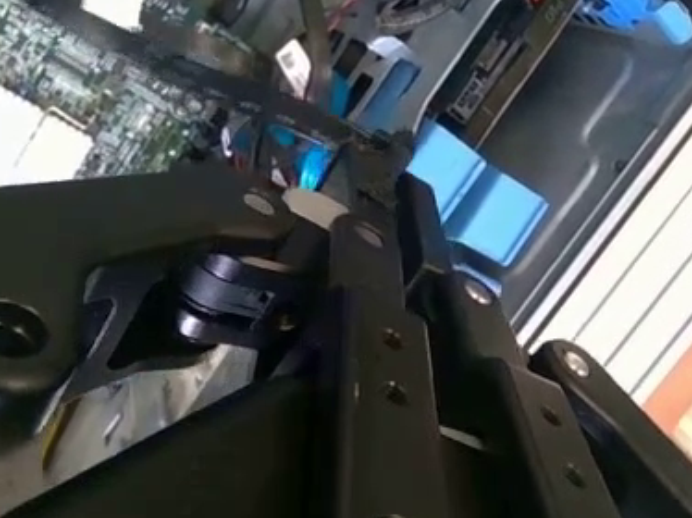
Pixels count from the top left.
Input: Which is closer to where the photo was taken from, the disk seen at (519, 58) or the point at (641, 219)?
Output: The disk seen at (519, 58).
